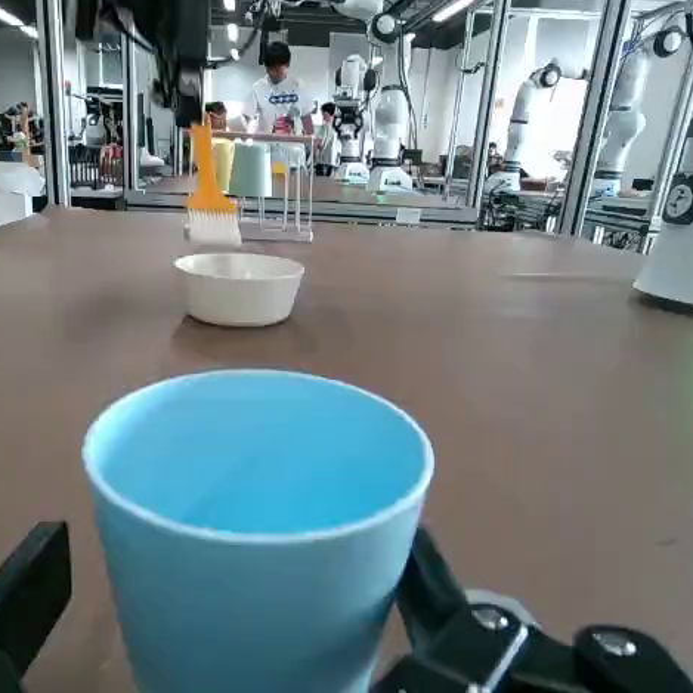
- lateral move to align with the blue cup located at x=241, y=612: Right 0.005 m.
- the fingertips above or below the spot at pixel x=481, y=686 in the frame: Above.
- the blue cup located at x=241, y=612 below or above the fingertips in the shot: Below.
